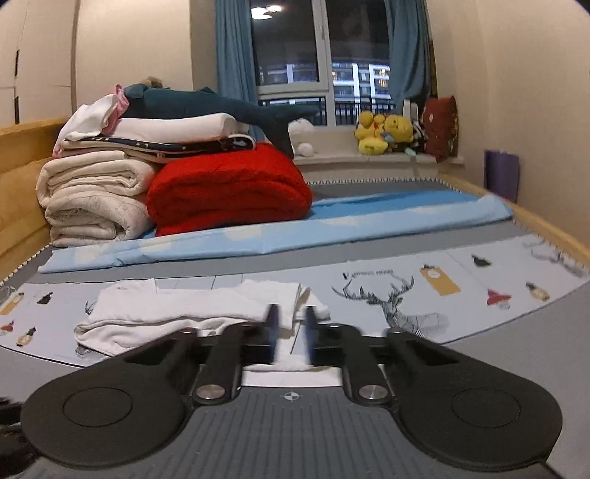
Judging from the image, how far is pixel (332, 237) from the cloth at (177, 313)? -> Around 48.8cm, point to point.
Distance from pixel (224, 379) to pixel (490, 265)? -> Around 75.1cm, point to point.
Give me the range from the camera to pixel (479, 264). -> That's 59.9cm.
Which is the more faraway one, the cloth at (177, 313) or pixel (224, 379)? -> The cloth at (177, 313) lies farther out.
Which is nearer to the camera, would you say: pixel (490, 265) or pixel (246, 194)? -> Pixel (490, 265) is in front.
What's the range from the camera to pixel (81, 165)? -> Estimated at 83.9cm.
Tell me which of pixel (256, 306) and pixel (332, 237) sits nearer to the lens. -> I'd say pixel (256, 306).
